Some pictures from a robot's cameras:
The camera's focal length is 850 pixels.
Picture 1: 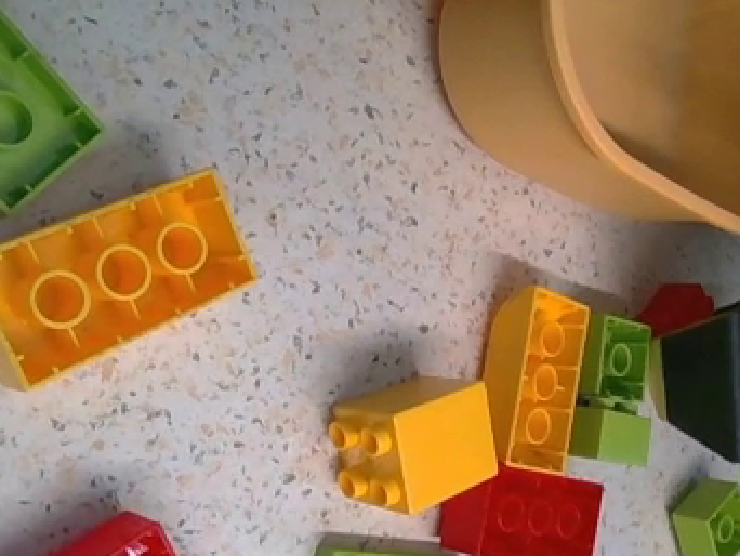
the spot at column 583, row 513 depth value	0.306m.
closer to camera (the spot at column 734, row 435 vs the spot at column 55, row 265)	The spot at column 55, row 265.
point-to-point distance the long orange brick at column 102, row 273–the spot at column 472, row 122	0.140m.
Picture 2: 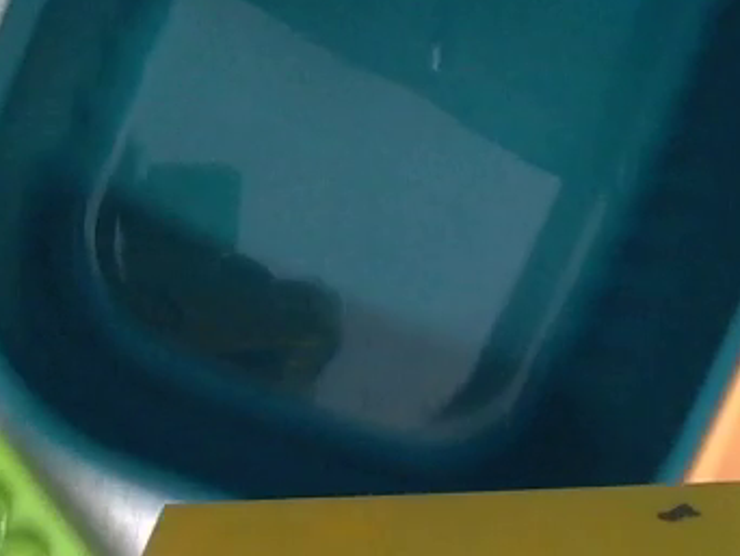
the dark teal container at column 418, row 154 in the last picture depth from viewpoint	0.234m.
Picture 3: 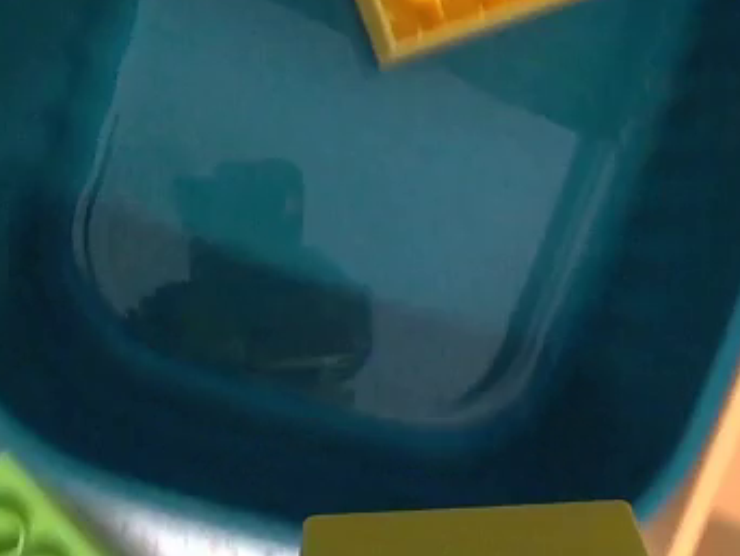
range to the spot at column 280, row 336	0.226m.
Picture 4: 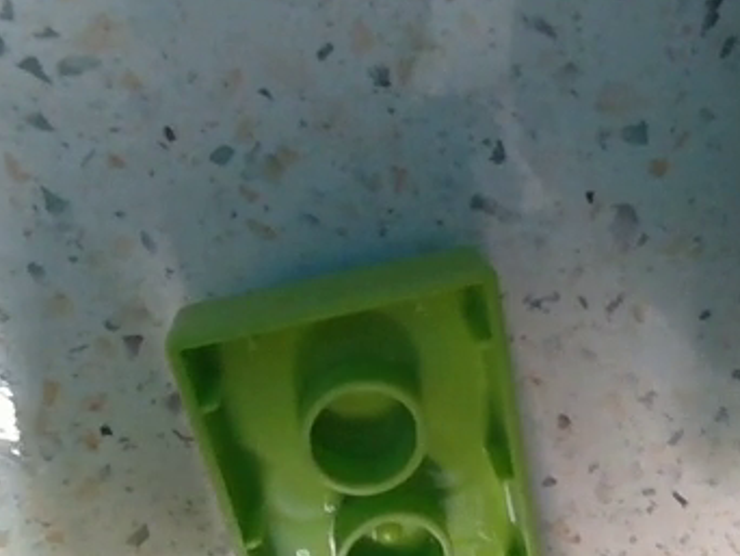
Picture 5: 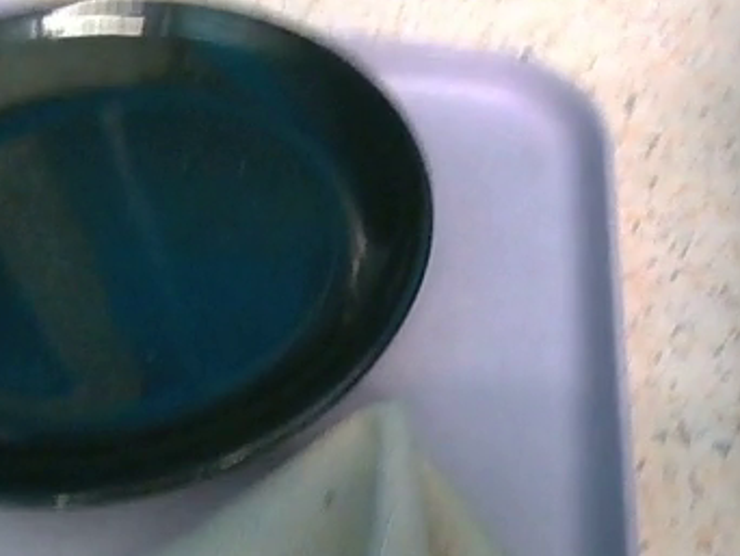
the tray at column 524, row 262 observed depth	0.215m.
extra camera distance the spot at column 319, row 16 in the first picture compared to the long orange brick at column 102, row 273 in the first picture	0.063m.
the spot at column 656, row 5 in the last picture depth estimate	0.291m.
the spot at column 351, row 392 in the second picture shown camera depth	0.235m.
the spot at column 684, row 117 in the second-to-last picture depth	0.091m.
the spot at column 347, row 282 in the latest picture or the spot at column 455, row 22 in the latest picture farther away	The spot at column 455, row 22 in the latest picture.
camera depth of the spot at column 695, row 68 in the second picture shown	0.244m.
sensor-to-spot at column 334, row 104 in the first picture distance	0.271m.
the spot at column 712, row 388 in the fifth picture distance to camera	0.196m.
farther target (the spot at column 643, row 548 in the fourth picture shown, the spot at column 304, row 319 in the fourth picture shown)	The spot at column 643, row 548 in the fourth picture shown.
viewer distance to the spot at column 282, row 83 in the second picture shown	0.225m.
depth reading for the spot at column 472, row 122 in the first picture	0.291m.
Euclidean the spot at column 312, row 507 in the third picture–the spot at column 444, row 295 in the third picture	0.077m.
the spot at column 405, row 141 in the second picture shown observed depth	0.233m.
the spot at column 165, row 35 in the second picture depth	0.218m.
